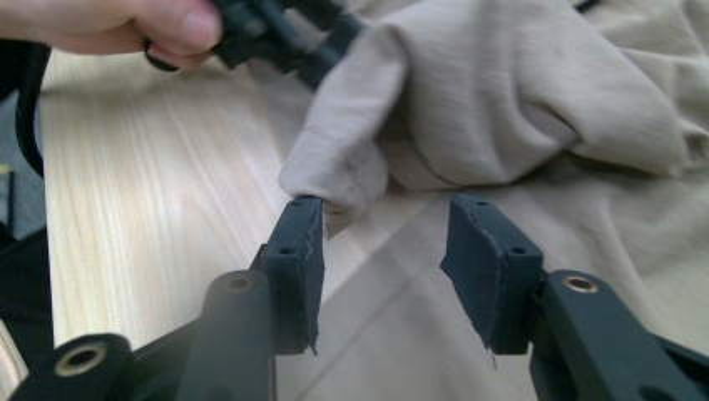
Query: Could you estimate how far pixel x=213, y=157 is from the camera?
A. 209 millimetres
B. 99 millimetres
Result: A
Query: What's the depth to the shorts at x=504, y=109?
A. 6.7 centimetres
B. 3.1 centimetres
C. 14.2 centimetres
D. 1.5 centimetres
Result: C
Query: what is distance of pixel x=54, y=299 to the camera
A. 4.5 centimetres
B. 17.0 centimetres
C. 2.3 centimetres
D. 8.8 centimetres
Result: B
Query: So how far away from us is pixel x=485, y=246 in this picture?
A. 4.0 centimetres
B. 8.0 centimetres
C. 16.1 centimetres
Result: B
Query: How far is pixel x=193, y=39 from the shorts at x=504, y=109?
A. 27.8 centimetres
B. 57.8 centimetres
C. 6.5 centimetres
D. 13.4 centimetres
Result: D
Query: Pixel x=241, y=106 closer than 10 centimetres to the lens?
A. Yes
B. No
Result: B
